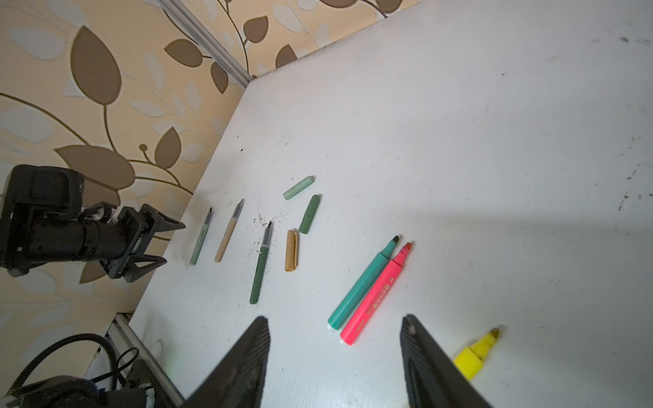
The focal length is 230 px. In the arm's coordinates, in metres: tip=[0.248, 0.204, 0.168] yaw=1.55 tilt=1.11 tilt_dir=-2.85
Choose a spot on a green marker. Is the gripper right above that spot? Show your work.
Green marker: pixel (366, 281)
Going straight down, the gripper lands at: (426, 344)
Error right in the image ~ -0.051 m
Error up in the image ~ 0.057 m
Image right, in the arm's axes = (cos(yaw), sin(yaw)) = (cos(1.55), sin(1.55)) = (0.021, 1.000)
Image up, in the arm's axes = (-sin(yaw), cos(yaw)) = (-1.000, 0.021)
Move = error right * image right + error up * image up = -0.051 * (0.021, 1.000) + 0.057 * (-1.000, 0.021) = (-0.058, -0.050) m
Goal = tip + move = (0.248, 0.204) + (-0.058, -0.050) = (0.190, 0.154) m
Length of the move = sqrt((-0.058)**2 + (-0.050)**2) = 0.077 m
Lined up (within 0.02 m)? 0.077 >= 0.02, so no
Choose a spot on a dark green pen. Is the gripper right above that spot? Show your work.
Dark green pen: pixel (268, 230)
Going straight down, the gripper lands at: (426, 344)
Error right in the image ~ -0.222 m
Error up in the image ~ 0.156 m
Image right, in the arm's axes = (cos(yaw), sin(yaw)) = (cos(1.55), sin(1.55)) = (0.021, 1.000)
Image up, in the arm's axes = (-sin(yaw), cos(yaw)) = (-1.000, 0.021)
Move = error right * image right + error up * image up = -0.222 * (0.021, 1.000) + 0.156 * (-1.000, 0.021) = (-0.161, -0.219) m
Goal = tip + move = (0.248, 0.204) + (-0.161, -0.219) = (0.087, -0.015) m
Length of the move = sqrt((-0.161)**2 + (-0.219)**2) = 0.272 m
Lined up (within 0.02 m)? 0.272 >= 0.02, so no
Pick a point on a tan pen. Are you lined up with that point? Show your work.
Tan pen: pixel (239, 207)
Going straight down, the gripper lands at: (426, 344)
Error right in the image ~ -0.320 m
Error up in the image ~ 0.227 m
Image right, in the arm's axes = (cos(yaw), sin(yaw)) = (cos(1.55), sin(1.55)) = (0.021, 1.000)
Image up, in the arm's axes = (-sin(yaw), cos(yaw)) = (-1.000, 0.021)
Move = error right * image right + error up * image up = -0.320 * (0.021, 1.000) + 0.227 * (-1.000, 0.021) = (-0.234, -0.315) m
Goal = tip + move = (0.248, 0.204) + (-0.234, -0.315) = (0.014, -0.111) m
Length of the move = sqrt((-0.234)**2 + (-0.315)**2) = 0.392 m
Lined up (within 0.02 m)? 0.392 >= 0.02, so no
